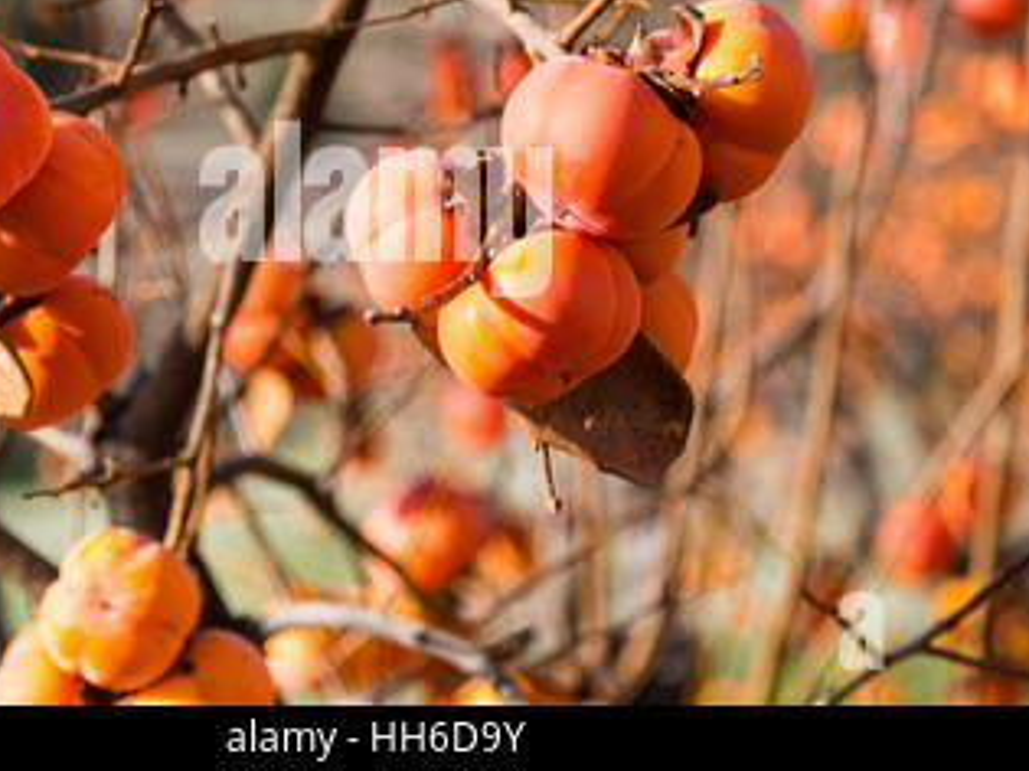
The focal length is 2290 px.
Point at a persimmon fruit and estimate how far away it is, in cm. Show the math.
Location: (543, 318)
Opposite edges: (449, 364), (632, 272)
Size in the image = √((632 − 449)² + (364 − 272)²) = 205 px
Real size ≈ 6.1 cm
Distance from the camera = focal length × real size ÷ size in the image = 2290 × 6.1 ÷ 205 = 68.1 cm
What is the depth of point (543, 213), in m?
0.696
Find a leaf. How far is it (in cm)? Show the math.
Location: (619, 416)
Opposite edges: (530, 436), (690, 403)
Size in the image = √((690 − 530)² + (436 − 403)²) = 163 px
Real size ≈ 5.1 cm
Distance from the camera = focal length × real size ÷ size in the image = 2290 × 5.1 ÷ 163 = 71.7 cm
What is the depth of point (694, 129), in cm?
70.5
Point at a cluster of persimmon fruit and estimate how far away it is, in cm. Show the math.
Location: (586, 200)
Opposite edges: (416, 331), (798, 40)
Size in the image = √((798 − 416)² + (331 − 40)²) = 480 px
Real size ≈ 14.4 cm
Distance from the camera = focal length × real size ÷ size in the image = 2290 × 14.4 ÷ 480 = 68.7 cm
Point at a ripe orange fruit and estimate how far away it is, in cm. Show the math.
Location: (756, 102)
Opposite edges: (743, 194), (752, 1)
Size in the image = √((752 − 743)² + (194 − 1)²) = 193 px
Real size ≈ 5.9 cm
Distance from the camera = focal length × real size ÷ size in the image = 2290 × 5.9 ÷ 193 = 70.0 cm
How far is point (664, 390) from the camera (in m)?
0.717
